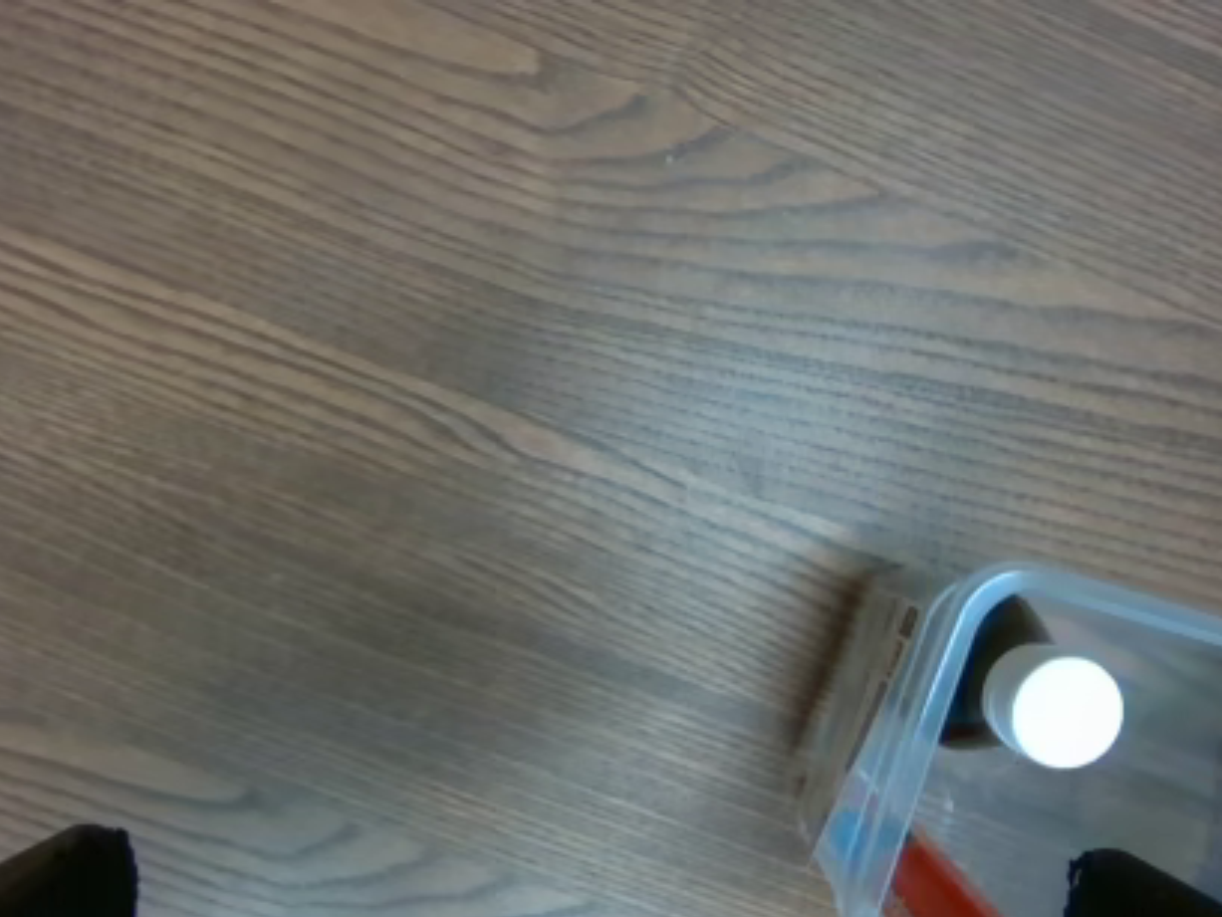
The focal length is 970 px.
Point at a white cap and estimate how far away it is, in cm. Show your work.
Pixel: (1053, 697)
Endpoints: (984, 706), (1121, 706)
Apparent size = 1121 - 984 = 137 px
Physical size: about 3.3 cm
Distance = focal length * physical size / apparent size = 970 * 3.3 / 137 = 23.4 cm
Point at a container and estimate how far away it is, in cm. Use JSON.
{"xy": [1199, 796], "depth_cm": 37.5}
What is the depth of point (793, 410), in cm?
35.3
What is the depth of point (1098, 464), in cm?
36.2
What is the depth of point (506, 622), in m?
0.354
